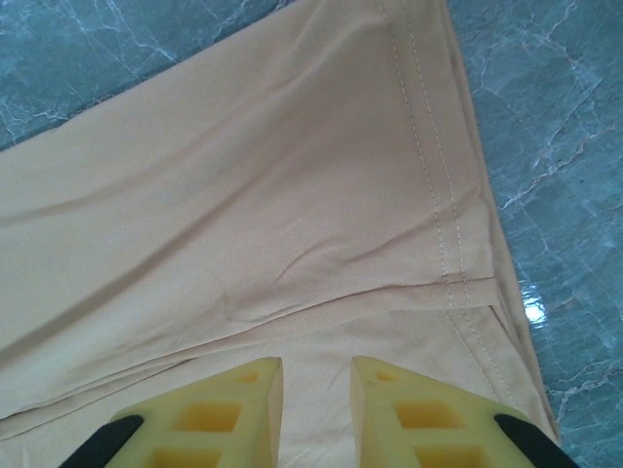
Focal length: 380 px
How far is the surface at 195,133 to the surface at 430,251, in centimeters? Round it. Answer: 11 centimeters
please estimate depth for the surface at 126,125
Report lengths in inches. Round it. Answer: 6 inches
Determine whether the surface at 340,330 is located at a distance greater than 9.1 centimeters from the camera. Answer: yes
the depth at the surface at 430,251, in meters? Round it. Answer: 0.15 meters
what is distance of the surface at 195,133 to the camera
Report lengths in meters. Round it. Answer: 0.16 meters
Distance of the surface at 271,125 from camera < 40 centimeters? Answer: yes
